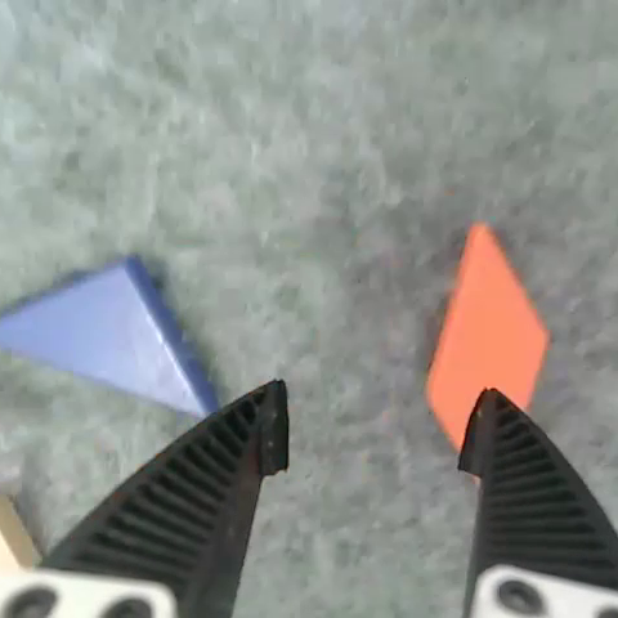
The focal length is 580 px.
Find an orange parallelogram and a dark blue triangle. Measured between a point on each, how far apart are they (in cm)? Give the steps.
Orange parallelogram: at (488, 337), depth ~ 15.1 cm
Dark blue triangle: at (103, 332), depth ~ 14.6 cm
Offset across the image ~ 9.8 cm
Depth offset = 15.1 - 14.6 = 0.5 cm
Distance = sqrt(offset across the image**2 + depth offset**2) = sqrt(9.8**2 + 0.5**2) = 9.8 cm
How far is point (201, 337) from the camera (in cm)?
15.7
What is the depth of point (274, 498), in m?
0.163
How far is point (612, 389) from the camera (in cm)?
16.3
